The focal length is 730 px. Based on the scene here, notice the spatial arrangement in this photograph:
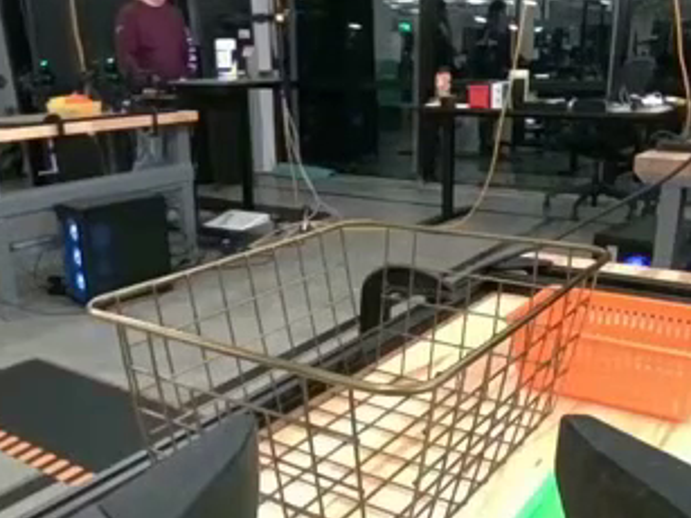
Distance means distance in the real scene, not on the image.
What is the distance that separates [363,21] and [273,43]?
0.639 meters

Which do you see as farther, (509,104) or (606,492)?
(509,104)

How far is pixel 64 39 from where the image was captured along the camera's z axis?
398.4cm

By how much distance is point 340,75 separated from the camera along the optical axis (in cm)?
495.2

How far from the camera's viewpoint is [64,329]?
9.925ft

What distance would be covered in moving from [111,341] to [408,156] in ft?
8.668

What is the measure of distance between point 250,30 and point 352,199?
1126 millimetres

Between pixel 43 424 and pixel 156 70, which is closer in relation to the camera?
pixel 43 424

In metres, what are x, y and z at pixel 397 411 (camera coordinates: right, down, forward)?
(0.039, 0.114, 0.538)

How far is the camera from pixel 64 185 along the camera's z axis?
328.7cm

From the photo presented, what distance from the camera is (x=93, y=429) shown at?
7.168ft

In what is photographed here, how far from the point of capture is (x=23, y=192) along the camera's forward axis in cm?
319.4

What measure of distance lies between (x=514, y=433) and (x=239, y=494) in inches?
16.64

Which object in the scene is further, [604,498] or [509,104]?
[509,104]

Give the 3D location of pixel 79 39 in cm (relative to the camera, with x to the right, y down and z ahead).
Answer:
(-140.6, -115.5, 396.0)

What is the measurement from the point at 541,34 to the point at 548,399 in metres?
4.082

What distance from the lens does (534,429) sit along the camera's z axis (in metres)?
0.508

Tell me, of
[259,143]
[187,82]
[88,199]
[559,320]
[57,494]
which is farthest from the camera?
[259,143]

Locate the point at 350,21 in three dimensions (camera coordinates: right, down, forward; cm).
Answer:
(2.9, -152.1, 483.4)

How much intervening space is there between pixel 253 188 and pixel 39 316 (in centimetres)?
187.8

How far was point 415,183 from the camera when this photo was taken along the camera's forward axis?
485.5 centimetres

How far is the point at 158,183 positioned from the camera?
3521 millimetres

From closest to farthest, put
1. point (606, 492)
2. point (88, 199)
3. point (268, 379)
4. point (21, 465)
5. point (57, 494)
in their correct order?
point (606, 492), point (57, 494), point (268, 379), point (21, 465), point (88, 199)
